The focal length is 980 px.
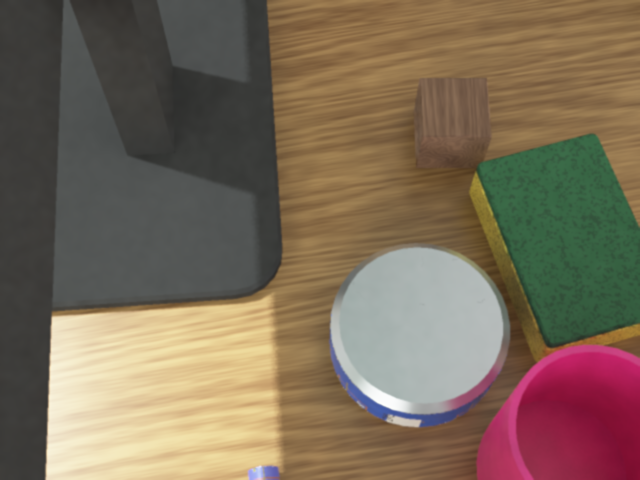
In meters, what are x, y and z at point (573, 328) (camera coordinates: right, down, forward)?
(0.120, 0.042, 0.464)

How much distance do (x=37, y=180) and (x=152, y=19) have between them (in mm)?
159

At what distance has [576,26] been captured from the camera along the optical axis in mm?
570

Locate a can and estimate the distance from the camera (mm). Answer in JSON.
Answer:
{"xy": [418, 334], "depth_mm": 459}

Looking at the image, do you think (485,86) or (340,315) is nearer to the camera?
(340,315)

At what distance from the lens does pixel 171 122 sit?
20.54 inches

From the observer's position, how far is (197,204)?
513mm

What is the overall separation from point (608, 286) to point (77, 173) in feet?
0.910

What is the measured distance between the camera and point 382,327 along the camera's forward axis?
461 millimetres

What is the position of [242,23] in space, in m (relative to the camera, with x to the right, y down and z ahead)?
(-0.044, -0.123, 0.558)

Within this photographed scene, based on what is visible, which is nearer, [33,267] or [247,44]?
[33,267]

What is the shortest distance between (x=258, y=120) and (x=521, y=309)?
6.79 inches

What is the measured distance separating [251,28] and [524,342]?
231mm

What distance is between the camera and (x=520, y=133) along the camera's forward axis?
542 mm

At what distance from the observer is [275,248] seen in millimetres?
504

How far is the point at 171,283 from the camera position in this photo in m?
0.496

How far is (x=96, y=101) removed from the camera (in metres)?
0.538

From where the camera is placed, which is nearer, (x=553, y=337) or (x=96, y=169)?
(x=553, y=337)

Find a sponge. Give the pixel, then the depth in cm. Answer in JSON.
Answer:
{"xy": [562, 243], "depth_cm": 48.1}
